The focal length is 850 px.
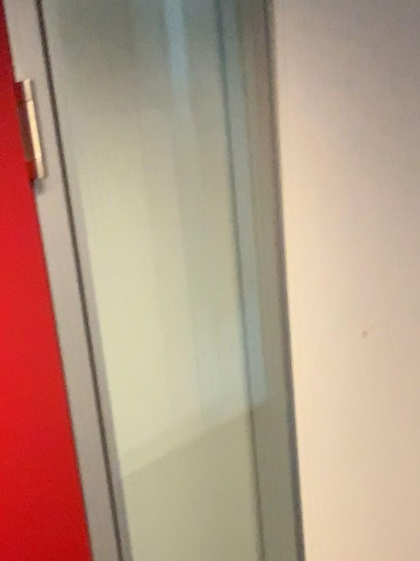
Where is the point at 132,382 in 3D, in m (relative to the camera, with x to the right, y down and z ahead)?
(-0.13, 0.17, 1.43)

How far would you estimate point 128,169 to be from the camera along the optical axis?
139 cm

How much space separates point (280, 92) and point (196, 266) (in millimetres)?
329

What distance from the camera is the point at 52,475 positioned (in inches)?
47.5

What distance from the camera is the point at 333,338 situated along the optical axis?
170 centimetres

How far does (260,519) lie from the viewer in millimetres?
1702

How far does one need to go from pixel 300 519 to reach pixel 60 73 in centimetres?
100

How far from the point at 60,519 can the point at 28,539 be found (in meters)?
0.06

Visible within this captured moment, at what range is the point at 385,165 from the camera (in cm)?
178

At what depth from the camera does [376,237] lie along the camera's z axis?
1784mm

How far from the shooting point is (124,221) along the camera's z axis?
1.40 meters

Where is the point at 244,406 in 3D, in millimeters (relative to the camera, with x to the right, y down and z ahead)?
(69, 249, 1670)

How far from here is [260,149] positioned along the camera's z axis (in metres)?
1.54

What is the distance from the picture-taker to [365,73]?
5.51 ft

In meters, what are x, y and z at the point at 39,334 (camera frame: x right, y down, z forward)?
(-0.24, 0.07, 1.18)
